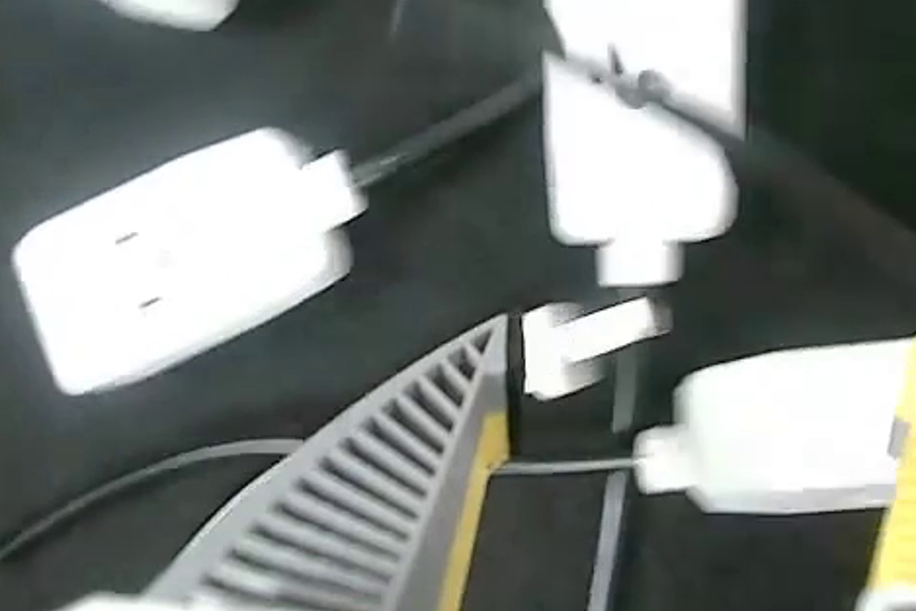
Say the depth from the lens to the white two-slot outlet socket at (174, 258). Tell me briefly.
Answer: Around 146 mm.
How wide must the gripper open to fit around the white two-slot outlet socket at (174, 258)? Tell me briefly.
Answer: Somewhere near 31 mm.
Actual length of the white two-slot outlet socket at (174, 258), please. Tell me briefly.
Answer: 57 mm end to end.
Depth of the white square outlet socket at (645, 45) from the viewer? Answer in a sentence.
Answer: That's 139 mm.
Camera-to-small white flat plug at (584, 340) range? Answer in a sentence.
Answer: Its depth is about 141 mm.
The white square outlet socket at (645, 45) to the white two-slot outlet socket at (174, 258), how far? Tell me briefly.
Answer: 84 mm or so.
